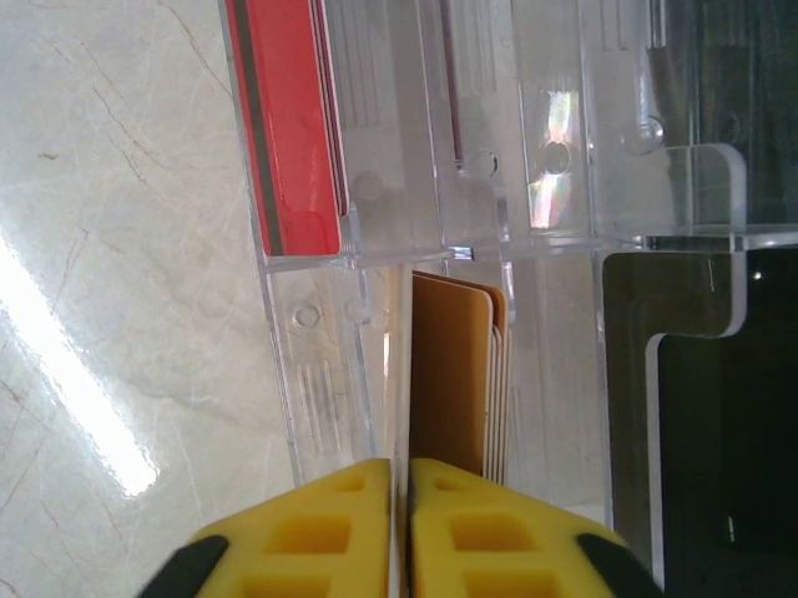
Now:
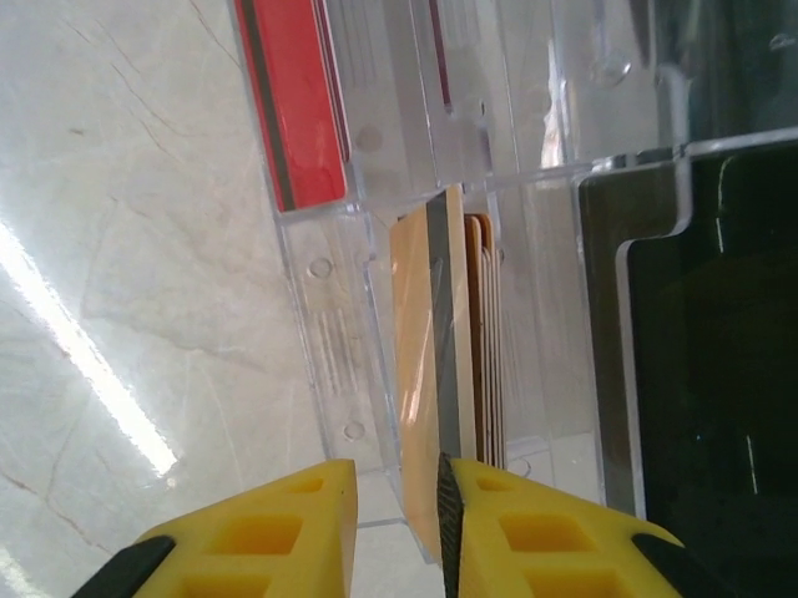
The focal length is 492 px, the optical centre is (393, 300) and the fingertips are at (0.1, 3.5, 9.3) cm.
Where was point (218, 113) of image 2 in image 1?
[206, 146]
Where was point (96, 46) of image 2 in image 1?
[77, 67]
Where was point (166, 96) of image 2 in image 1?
[150, 124]
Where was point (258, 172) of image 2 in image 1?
[245, 210]
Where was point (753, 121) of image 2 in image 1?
[786, 212]
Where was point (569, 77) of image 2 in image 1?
[596, 138]
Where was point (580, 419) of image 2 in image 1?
[585, 489]
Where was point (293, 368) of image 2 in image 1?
[271, 422]
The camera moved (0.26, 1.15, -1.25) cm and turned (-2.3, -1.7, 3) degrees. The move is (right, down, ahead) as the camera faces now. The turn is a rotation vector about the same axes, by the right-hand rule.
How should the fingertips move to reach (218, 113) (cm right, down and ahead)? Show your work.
Same point in image 1: (206, 146)
Lens distortion: small
With the camera's turn undone = (206, 146) rotated by (2.3, 1.7, -3) degrees = (212, 136)
Parallax in y = 136 - 113 = 23 px
Pixels from centre = 136 - 300 = -164 px
Depth = (focal length * move down - pixels from centre * move ahead) / parallax = (492 * 1.15 - (-164) * (-1.25)) / 23 = (565.8 - 205) / 23 = 360.8 / 23 = 15.7 cm
Right of the camera = (x - centre x) * depth / focal length = (218 - 393) * 15.7 / 492 = -5.6 cm
Down from the camera = (y - centre y) * depth / focal length = (113 - 300) * 15.7 / 492 = -6.0 cm
Offset = (right, down, depth) - fingertips = (-5.6, -6.0, 15.7) - (0.1, 3.5, 9.3) = (-5.7, -9.5, 6.4) cm
Between the fingers? no
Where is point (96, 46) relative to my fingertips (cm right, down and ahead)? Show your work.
Same point in image 1: (77, 67)
Lens distortion: small
With the camera's turn undone = (77, 67) rotated by (2.3, 1.7, -3) degrees = (79, 64)
Parallax in y = 64 - 46 = 18 px
Pixels from centre = 64 - 300 = -236 px
Depth = (focal length * move down - pixels from centre * move ahead) / parallax = (492 * 1.15 - (-236) * (-1.25)) / 18 = (565.8 - 295) / 18 = 270.8 / 18 = 15.0 cm
Right of the camera = (x - centre x) * depth / focal length = (96 - 393) * 15.0 / 492 = -9.1 cm
Down from the camera = (y - centre y) * depth / focal length = (46 - 300) * 15.0 / 492 = -7.7 cm
Offset = (right, down, depth) - fingertips = (-9.1, -7.7, 15.0) - (0.1, 3.5, 9.3) = (-9.2, -11.2, 5.7) cm
Between the fingers? no
